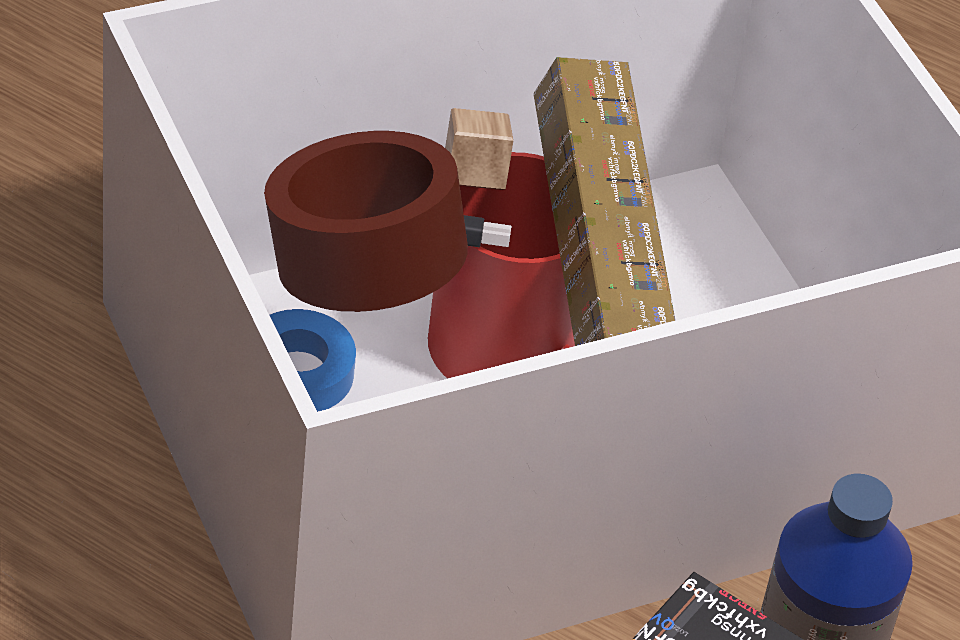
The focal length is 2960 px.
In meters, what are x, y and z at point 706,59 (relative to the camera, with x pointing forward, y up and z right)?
(1.746, 0.154, 0.134)

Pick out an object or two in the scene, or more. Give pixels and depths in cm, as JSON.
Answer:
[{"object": "block", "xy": [480, 147], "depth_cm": 160.1}, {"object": "bottle", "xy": [841, 566], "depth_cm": 146.3}]

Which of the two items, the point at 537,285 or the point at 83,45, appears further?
the point at 83,45

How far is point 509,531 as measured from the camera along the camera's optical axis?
1.485 meters

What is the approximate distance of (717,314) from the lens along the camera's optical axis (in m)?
1.433

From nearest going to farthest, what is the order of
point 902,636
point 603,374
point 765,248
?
point 603,374
point 902,636
point 765,248

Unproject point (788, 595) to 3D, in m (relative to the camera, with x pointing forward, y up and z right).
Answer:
(1.484, -0.138, 0.155)

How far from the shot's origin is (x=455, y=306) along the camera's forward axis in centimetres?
163.8

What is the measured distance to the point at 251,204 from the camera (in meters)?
1.678

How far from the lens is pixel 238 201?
1.672 metres

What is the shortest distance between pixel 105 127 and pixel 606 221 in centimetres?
27.5

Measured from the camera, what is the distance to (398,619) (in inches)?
59.14

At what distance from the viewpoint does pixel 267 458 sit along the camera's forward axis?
1.438m

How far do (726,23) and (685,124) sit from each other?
0.078m

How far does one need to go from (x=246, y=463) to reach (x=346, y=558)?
2.97 inches

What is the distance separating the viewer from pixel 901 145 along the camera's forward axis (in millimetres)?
1597

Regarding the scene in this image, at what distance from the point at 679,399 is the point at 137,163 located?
0.314m

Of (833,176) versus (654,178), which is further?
(654,178)
